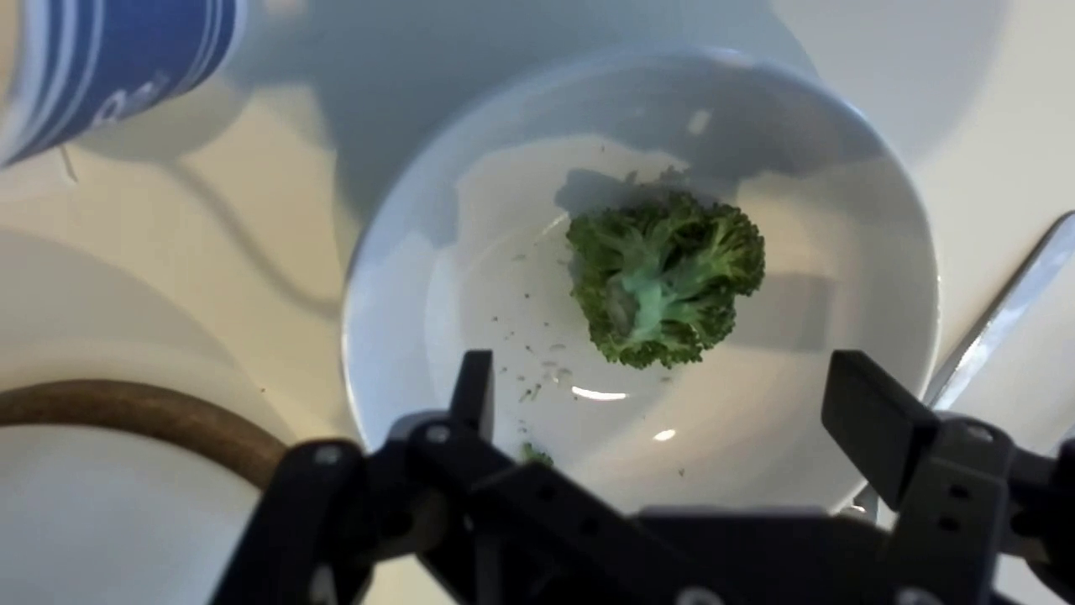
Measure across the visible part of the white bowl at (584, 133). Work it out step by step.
Physical size: about 16.8 cm
Endpoints: (350, 281), (937, 277)
Apparent size = sqrt((937 - 350)^2 + (281 - 277)^2) = 587 px
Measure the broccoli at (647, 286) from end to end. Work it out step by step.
Physical size: about 6.2 cm
Endpoints: (579, 304), (763, 257)
Apparent size = sqrt((763 - 579)^2 + (304 - 257)^2) = 190 px
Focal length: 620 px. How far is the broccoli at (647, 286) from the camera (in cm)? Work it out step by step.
Depth = focal length * physical size / apparent size = 620 * 6.2 / 190 = 20.2 cm
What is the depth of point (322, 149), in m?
0.21
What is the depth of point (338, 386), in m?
0.24
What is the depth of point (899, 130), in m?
0.22
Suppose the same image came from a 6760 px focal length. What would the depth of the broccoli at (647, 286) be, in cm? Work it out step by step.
Depth = focal length * physical size / apparent size = 6760 * 6.2 / 190 = 220.6 cm
